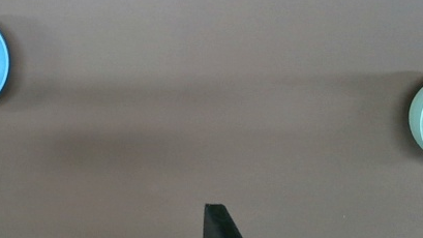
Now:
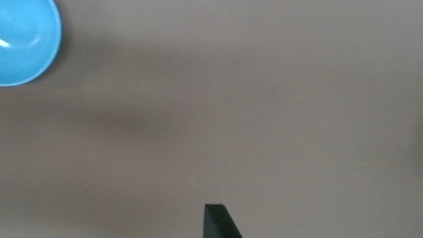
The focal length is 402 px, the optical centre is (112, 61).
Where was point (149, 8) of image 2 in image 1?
[90, 28]
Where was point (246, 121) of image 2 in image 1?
[196, 122]
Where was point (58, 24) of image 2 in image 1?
[6, 52]
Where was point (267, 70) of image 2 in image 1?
[207, 72]
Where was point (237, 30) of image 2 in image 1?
[173, 39]
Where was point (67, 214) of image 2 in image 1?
[42, 231]
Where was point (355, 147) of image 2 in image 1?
[302, 135]
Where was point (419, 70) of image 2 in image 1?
[347, 56]
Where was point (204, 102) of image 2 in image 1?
[154, 109]
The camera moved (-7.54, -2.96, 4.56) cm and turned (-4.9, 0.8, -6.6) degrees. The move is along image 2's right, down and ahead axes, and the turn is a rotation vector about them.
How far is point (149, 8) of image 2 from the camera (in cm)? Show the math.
Same point in image 1: (90, 28)
Lens distortion: small
With the camera's turn undone = (90, 28) rotated by (4.9, -0.8, 6.6) degrees = (90, -10)
Parallax in x = 90 - 149 = -59 px
Pixels from centre = 90 - 112 = -22 px
Depth = (focal length * move right - pixels from centre * move ahead) / parallax = (402 * (-7.54) - (-22) * 4.56) / (-59) = (-3031.08 - (-100.32)) / (-59) = -2930.76 / (-59) = 49.7 cm
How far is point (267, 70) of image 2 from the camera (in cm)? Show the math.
Same point in image 1: (207, 72)
Lens distortion: small
With the camera's turn undone = (207, 72) rotated by (4.9, -0.8, 6.6) degrees = (201, 48)
Parallax in x = 201 - 267 = -66 px
Pixels from centre = 201 - 112 = 89 px
Depth = (focal length * move right - pixels from centre * move ahead) / parallax = (402 * (-7.54) - 89 * 4.56) / (-66) = (-3031.08 - 405.84) / (-66) = -3436.92 / (-66) = 52.1 cm
